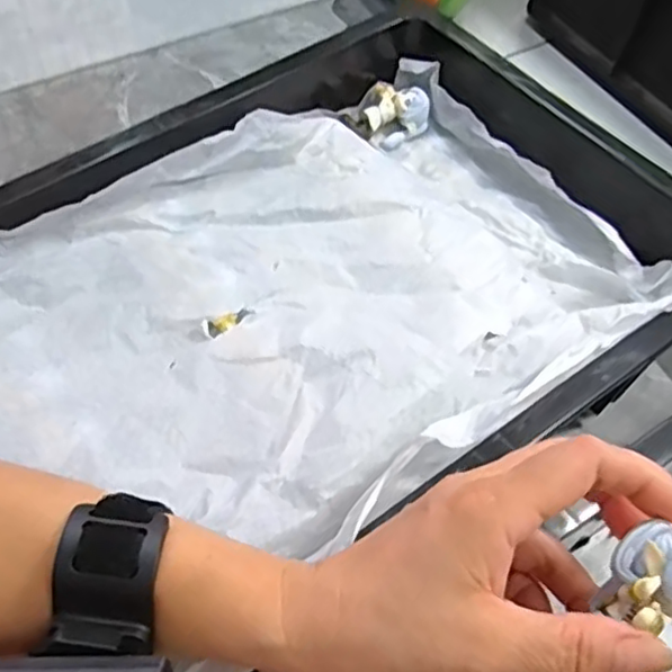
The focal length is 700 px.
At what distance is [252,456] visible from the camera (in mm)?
341

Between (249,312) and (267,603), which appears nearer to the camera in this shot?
(267,603)

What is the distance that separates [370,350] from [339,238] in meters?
0.107

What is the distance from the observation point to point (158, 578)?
22.2cm

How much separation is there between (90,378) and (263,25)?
0.450m

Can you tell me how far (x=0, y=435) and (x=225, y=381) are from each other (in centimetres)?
11.8

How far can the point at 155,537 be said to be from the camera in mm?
233

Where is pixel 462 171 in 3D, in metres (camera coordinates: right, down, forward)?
(0.089, -0.116, 0.540)

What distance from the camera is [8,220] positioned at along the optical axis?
0.421m

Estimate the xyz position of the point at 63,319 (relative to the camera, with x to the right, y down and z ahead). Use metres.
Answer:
(-0.159, -0.009, 0.400)

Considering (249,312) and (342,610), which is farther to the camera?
(249,312)

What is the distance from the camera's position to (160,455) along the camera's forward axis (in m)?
0.344

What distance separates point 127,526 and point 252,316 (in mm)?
193

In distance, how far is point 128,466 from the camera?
338 mm

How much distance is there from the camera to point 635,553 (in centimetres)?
22.9

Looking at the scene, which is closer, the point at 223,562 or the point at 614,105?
the point at 223,562

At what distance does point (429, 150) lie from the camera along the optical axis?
1.812 feet

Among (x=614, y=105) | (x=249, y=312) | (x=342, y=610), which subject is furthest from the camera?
(x=614, y=105)

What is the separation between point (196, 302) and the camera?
16.19 inches

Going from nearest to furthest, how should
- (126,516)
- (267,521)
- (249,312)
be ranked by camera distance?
(126,516) → (267,521) → (249,312)

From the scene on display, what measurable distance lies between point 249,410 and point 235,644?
0.519 ft

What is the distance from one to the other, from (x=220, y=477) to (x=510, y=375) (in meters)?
0.161

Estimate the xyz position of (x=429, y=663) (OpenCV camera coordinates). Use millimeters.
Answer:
(28, 99, 204)
